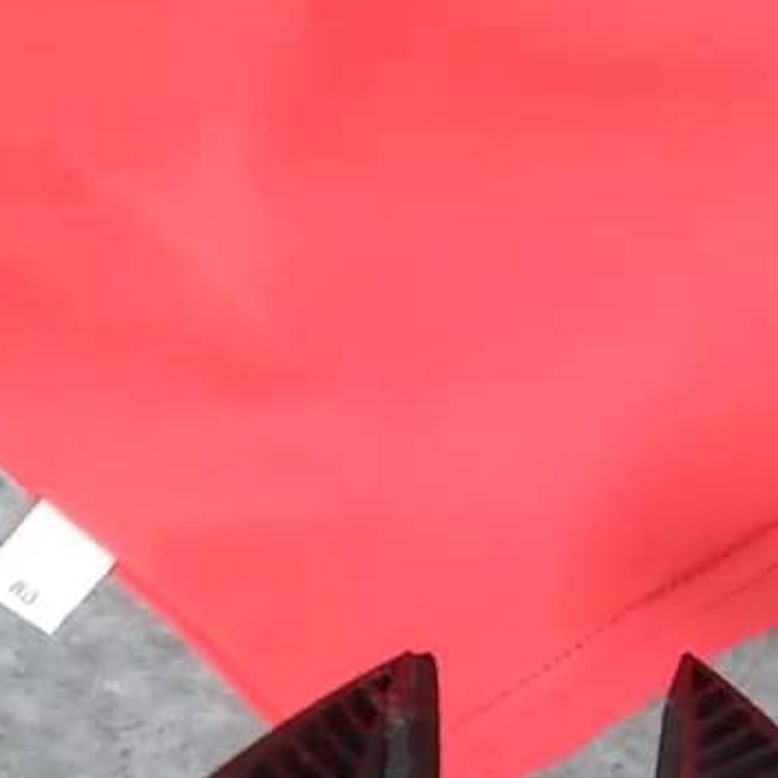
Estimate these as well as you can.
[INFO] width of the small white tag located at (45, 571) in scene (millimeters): 17
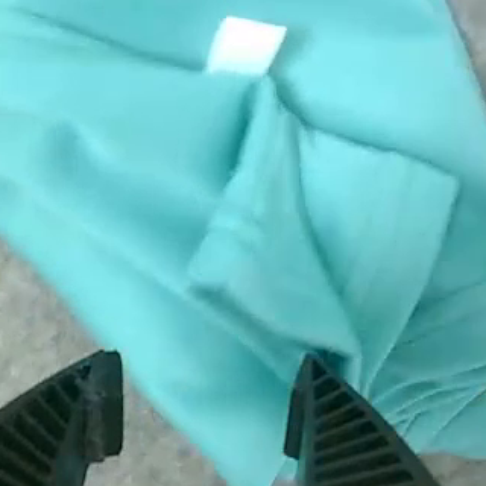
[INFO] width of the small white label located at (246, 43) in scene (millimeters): 15
